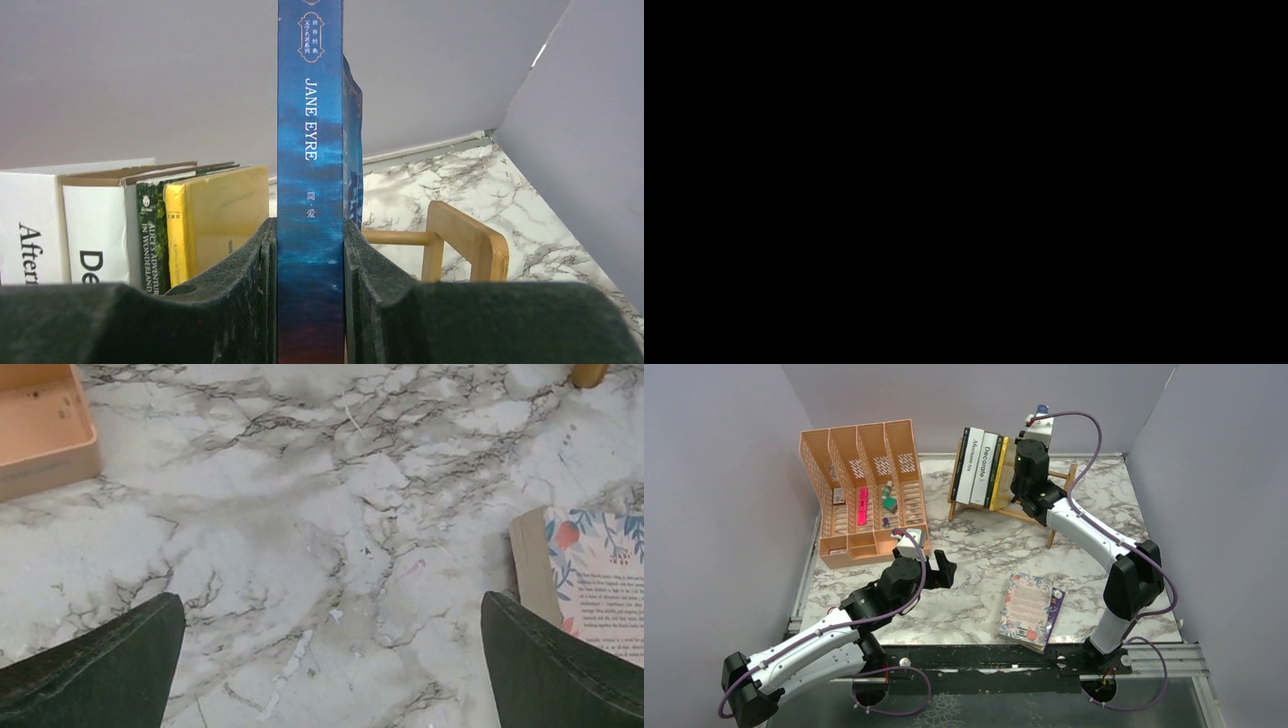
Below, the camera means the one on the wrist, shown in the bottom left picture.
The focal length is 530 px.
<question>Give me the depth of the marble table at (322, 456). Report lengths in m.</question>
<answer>That's 0.354 meters.</answer>
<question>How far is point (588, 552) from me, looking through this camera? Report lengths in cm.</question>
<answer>Estimated at 34.0 centimeters.</answer>
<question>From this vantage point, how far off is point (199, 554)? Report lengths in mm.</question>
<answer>Estimated at 314 millimeters.</answer>
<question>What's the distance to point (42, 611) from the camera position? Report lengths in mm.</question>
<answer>283 millimeters from the camera.</answer>
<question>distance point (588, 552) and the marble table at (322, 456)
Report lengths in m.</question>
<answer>~0.187 meters</answer>
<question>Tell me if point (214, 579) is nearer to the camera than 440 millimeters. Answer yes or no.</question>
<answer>Yes.</answer>
